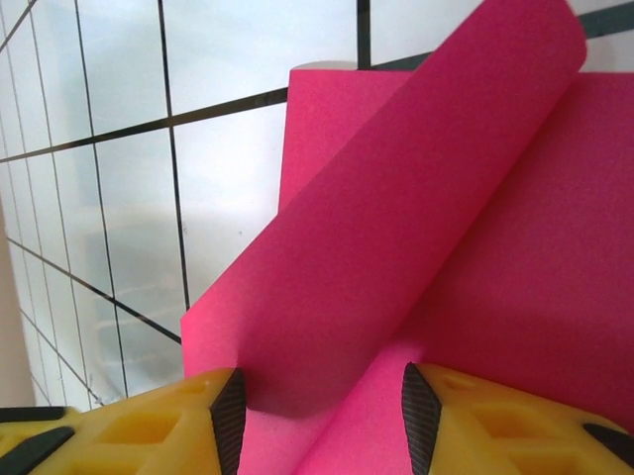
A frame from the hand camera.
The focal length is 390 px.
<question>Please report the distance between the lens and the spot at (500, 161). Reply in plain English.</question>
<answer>Roughly 67 mm.</answer>
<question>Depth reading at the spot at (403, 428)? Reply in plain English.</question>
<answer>About 96 mm from the camera.</answer>
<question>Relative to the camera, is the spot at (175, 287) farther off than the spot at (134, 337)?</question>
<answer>no</answer>
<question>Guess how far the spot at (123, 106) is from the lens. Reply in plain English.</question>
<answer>191 mm.</answer>
